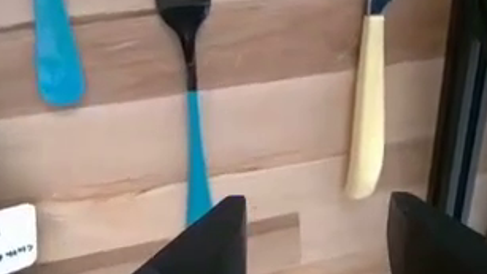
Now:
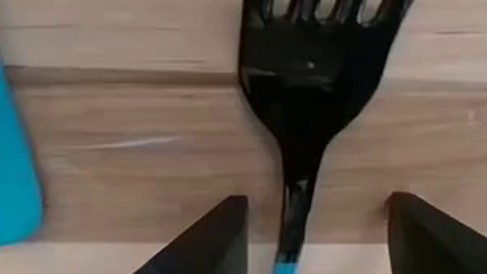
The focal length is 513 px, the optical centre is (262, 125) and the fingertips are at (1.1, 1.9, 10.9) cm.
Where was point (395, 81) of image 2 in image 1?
[216, 3]
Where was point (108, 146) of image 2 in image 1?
[109, 49]
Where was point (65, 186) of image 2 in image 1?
[93, 73]
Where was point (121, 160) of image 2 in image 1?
[115, 56]
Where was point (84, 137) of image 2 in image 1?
[99, 46]
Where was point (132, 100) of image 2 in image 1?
[117, 26]
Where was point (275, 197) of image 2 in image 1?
[181, 66]
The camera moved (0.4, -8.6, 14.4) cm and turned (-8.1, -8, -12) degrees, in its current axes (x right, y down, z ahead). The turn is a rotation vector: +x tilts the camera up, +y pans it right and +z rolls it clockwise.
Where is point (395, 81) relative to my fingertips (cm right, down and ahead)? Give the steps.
In image 1: (216, 3)
Lens distortion: small
Corrected for the turn = (216, 3) rotated by (8.1, 8, 12) degrees = (322, -76)
Disparity in y = -76 - 81 = -157 px
Pixels from centre = -76 - 125 = -201 px
Depth = (focal length * move down - pixels from centre * move ahead) / disparity = (513 * (-8.6) - (-201) * 14.4) / (-157) = (-4411.8 - (-2894.4)) / (-157) = -1517.4 / (-157) = 9.7 cm
Right of the camera = (x - centre x) * depth / focal length = (395 - 262) * 9.7 / 513 = 2.5 cm
Down from the camera = (y - centre y) * depth / focal length = (81 - 125) * 9.7 / 513 = -0.8 cm
From the fingertips = (right, down, depth) - fingertips = (2.5, -0.8, 9.7) - (1.1, 1.9, 10.9) = (1.4, -2.7, -1.2) cm
Between the fingers? no
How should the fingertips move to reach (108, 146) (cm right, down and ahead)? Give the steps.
In image 1: (109, 49)
Lens distortion: small
Corrected for the turn = (109, 49) rotated by (8.1, 8, 12) degrees = (207, -47)
Disparity in y = -47 - 146 = -193 px
Pixels from centre = -47 - 125 = -172 px
Depth = (focal length * move down - pixels from centre * move ahead) / disparity = (513 * (-8.6) - (-172) * 14.4) / (-193) = (-4411.8 - (-2476.8)) / (-193) = -1935 / (-193) = 10.0 cm
Right of the camera = (x - centre x) * depth / focal length = (108 - 262) * 10.0 / 513 = -3.0 cm
Down from the camera = (y - centre y) * depth / focal length = (146 - 125) * 10.0 / 513 = 0.4 cm
From the fingertips = (right, down, depth) - fingertips = (-3.0, 0.4, 10.0) - (1.1, 1.9, 10.9) = (-4.1, -1.5, -0.9) cm
Between the fingers? maybe
